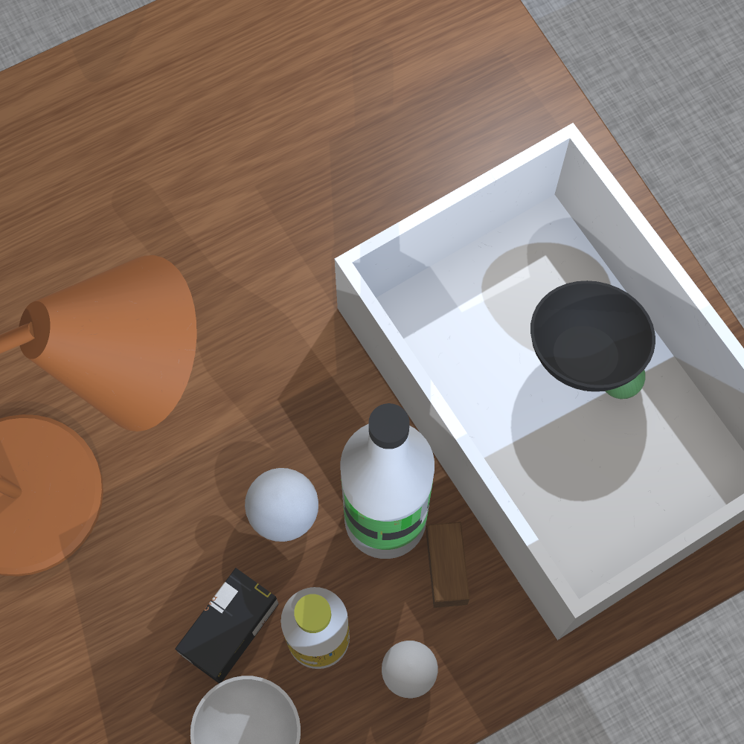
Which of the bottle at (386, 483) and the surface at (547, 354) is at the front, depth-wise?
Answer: the bottle at (386, 483)
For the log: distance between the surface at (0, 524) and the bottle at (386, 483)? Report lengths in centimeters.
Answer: around 40cm
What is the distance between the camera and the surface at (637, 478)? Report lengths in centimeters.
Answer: around 133cm
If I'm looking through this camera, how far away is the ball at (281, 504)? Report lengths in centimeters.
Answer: around 125cm
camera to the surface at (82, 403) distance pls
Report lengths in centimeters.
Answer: around 135cm
